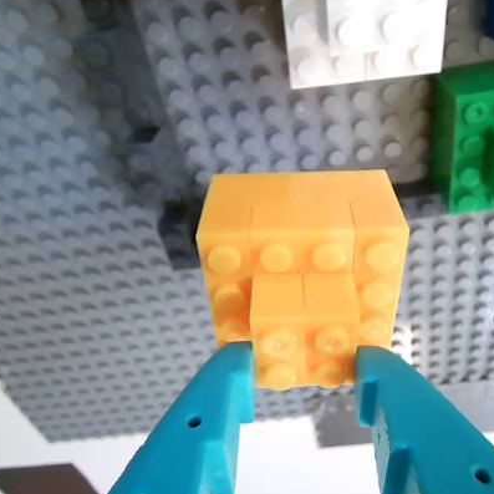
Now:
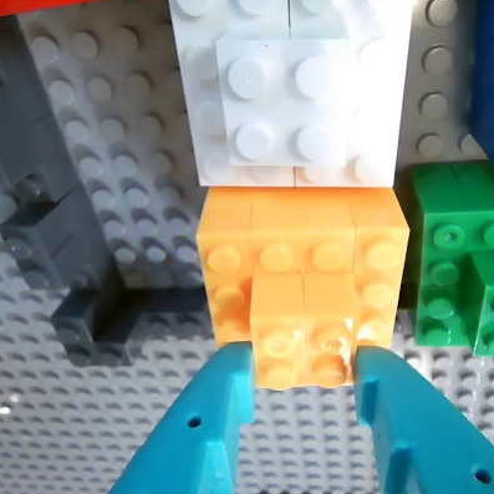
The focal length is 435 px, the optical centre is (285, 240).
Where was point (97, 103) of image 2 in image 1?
[185, 40]
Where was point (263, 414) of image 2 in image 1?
hidden
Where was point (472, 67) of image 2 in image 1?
out of view
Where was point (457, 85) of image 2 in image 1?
out of view
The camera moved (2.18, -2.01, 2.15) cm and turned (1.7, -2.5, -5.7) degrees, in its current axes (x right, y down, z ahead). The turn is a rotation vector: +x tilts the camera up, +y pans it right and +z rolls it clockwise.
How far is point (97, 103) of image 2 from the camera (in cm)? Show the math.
Same point in image 1: (185, 40)
Lens distortion: small
Corrected for the turn = (185, 40) rotated by (-1.7, 2.5, 5.7) degrees = (225, 49)
Shift in x = 225 - 97 = 128 px
Pixels from centre = 225 - 285 = -60 px
Depth = (focal length * move right - pixels from centre * move ahead) / shift = (435 * 2.18 - (-60) * 2.15) / 128 = (948.3 - (-129)) / 128 = 1077.3 / 128 = 8.4 cm
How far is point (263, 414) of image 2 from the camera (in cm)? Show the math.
Same point in image 1: hidden, so can't triangulate
Depth ~ 13.6 cm
